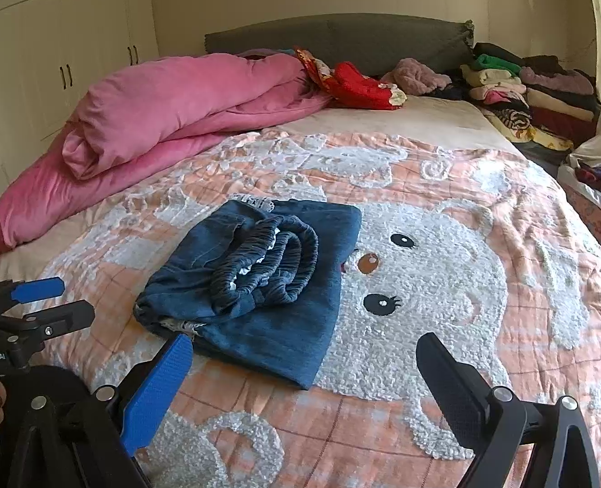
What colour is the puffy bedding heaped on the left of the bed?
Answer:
The puffy bedding is pink.
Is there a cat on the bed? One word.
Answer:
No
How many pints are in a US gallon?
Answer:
There are eight pints in a US gallon.
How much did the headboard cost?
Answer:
I can't tell the headboard's price from the photo.
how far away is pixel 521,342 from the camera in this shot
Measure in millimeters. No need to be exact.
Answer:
190 mm.
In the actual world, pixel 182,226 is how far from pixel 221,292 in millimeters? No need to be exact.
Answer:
221 mm.
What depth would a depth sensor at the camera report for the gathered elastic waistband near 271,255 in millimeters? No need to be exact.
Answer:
248 mm.
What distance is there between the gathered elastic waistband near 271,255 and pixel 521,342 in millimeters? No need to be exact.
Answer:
258 mm.
